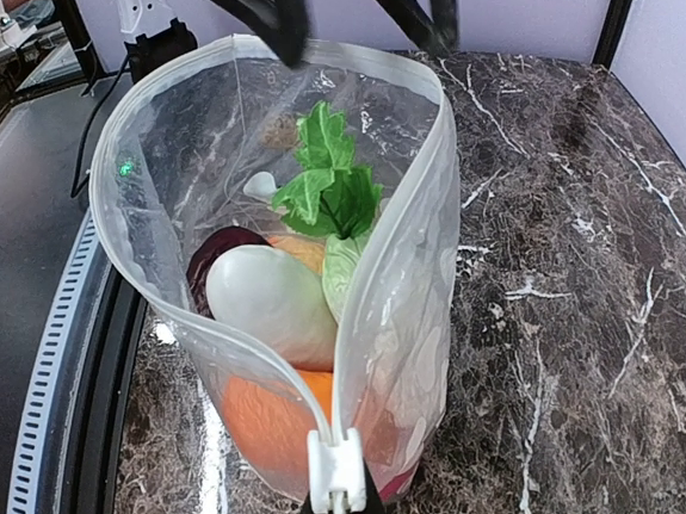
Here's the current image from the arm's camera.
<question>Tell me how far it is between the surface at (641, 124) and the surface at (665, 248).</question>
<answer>0.262 m</answer>
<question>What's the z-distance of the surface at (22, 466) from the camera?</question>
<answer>0.266 m</answer>
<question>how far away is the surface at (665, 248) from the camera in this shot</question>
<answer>0.374 m</answer>
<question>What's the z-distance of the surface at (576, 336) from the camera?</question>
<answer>0.326 m</answer>
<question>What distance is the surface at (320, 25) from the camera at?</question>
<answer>0.643 m</answer>
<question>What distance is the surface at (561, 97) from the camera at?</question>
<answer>0.544 m</answer>
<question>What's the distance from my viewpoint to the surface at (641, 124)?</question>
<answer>0.508 m</answer>
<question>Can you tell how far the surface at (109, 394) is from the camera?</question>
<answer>0.315 m</answer>
